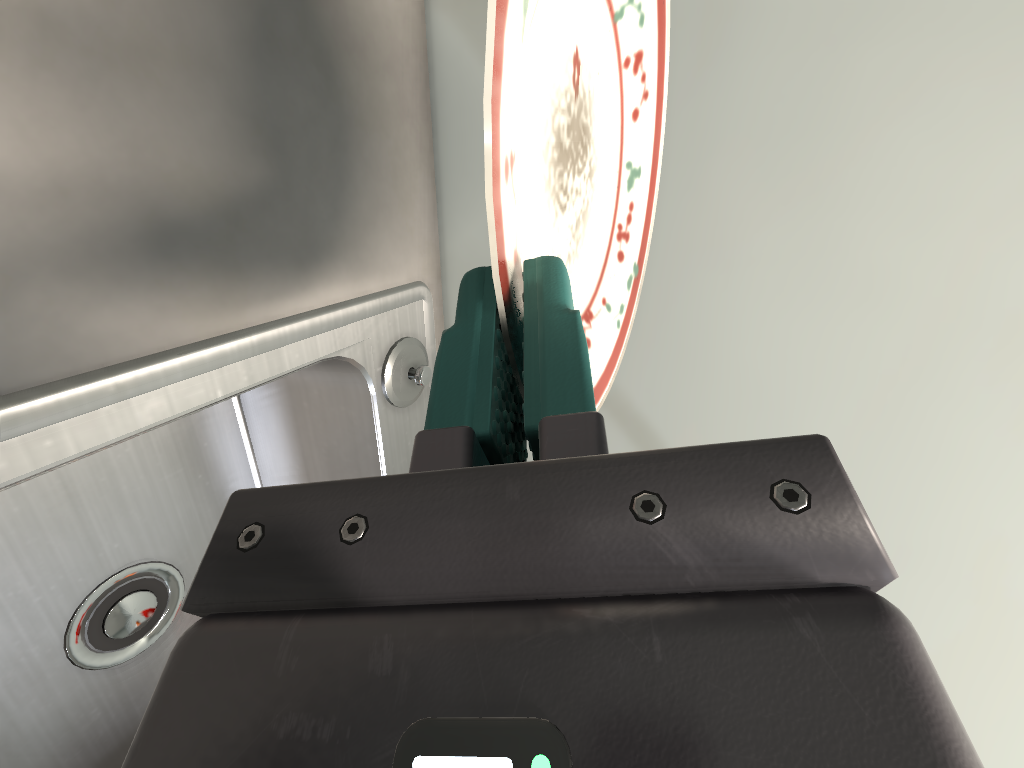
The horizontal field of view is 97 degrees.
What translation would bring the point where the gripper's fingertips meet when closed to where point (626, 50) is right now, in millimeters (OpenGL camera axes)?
(44, 120, -59)

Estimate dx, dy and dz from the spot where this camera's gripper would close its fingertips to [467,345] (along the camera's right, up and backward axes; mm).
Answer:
(-13, -11, 32)

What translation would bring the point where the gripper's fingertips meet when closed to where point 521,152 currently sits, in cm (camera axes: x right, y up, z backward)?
(-0.1, 4.8, -0.2)

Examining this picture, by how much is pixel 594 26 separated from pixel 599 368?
0.134 m

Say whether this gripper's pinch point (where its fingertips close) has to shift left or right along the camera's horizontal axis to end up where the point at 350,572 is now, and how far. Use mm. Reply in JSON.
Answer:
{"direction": "left", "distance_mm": 27}

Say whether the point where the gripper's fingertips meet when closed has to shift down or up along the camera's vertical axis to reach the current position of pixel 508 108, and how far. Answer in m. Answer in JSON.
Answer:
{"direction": "up", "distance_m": 0.039}

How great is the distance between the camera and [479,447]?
0.281 ft

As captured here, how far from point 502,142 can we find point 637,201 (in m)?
0.163

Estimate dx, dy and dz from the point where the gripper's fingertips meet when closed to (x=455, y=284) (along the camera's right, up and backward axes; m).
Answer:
(-0.061, 0.082, -0.333)

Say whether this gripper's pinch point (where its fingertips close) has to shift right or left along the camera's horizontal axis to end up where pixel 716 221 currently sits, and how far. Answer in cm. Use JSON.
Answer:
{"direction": "right", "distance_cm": 15.3}

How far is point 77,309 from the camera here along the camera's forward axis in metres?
0.206

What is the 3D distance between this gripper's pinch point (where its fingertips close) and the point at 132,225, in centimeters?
21.6

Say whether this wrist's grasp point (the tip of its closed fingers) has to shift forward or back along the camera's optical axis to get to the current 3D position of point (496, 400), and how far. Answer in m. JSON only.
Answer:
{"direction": "back", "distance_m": 0.038}

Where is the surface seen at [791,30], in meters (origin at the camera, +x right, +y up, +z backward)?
(0.179, 0.227, -0.290)

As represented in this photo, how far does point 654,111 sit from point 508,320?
182mm

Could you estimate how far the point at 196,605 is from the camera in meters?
0.066

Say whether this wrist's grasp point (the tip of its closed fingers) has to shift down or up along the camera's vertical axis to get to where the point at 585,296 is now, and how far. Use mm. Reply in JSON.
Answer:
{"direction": "up", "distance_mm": 21}

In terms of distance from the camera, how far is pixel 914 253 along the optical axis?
0.303 meters

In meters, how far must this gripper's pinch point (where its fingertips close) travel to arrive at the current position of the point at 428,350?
0.343

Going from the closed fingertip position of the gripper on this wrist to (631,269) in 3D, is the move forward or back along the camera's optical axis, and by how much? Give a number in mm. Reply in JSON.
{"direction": "forward", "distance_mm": 114}
